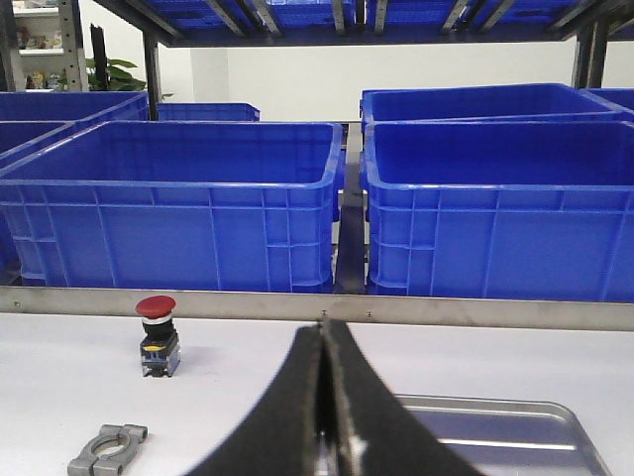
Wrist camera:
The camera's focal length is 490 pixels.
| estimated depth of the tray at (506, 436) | 409 mm |
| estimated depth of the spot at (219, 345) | 560 mm |
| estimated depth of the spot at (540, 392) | 470 mm |
